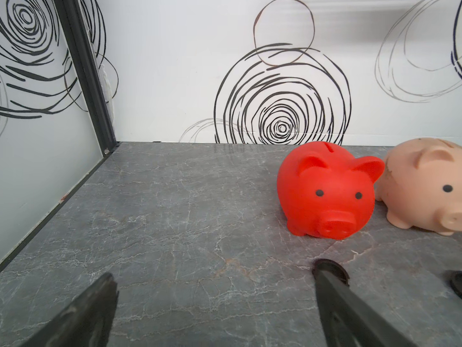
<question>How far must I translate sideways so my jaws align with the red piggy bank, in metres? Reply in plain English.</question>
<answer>Probably 0.115 meters right.</answer>
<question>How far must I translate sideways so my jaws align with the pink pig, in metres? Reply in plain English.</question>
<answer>Probably 0.242 meters right.</answer>
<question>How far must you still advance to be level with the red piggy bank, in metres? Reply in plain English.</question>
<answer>Roughly 0.125 meters ahead of the tips.</answer>
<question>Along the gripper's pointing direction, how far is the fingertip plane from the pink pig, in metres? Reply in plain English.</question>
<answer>About 0.131 meters.</answer>
